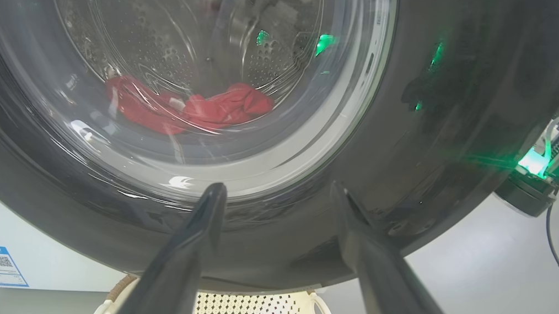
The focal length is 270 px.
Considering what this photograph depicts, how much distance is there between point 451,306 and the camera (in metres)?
0.612

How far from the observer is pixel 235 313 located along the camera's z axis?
45.4 cm

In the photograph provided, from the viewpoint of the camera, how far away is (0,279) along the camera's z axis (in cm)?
37.7

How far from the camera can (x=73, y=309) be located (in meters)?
0.419

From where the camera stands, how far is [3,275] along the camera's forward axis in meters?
0.371

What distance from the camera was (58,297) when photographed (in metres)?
0.427

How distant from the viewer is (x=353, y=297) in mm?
561

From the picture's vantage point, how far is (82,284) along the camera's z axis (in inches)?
16.00

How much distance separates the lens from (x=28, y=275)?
0.379 m
